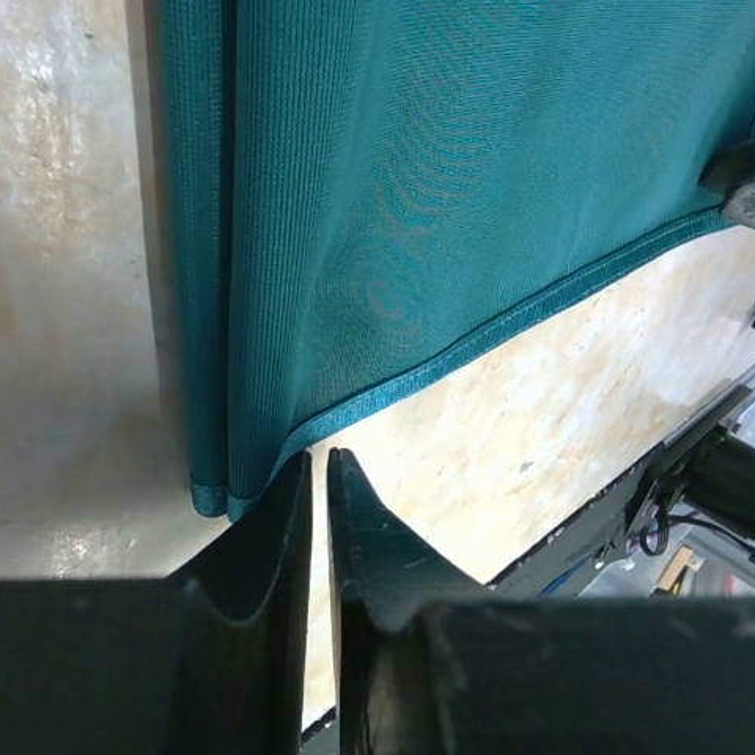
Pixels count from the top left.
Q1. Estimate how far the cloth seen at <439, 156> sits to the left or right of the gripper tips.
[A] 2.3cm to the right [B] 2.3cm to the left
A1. A

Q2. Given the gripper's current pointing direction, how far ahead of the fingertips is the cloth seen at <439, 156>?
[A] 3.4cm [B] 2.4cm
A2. A

